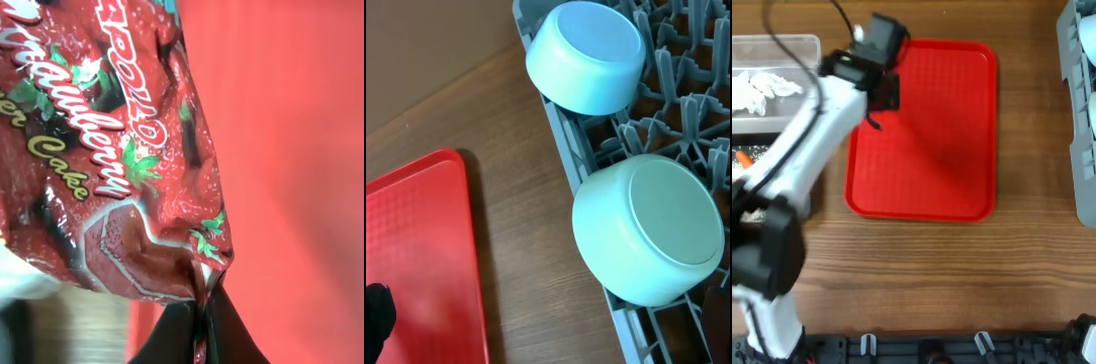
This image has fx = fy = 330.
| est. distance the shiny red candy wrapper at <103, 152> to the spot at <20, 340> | 223 millimetres |
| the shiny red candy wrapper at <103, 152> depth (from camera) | 85 millimetres |
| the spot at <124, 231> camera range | 85 millimetres |
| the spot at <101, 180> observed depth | 85 millimetres |
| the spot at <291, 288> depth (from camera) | 225 millimetres |
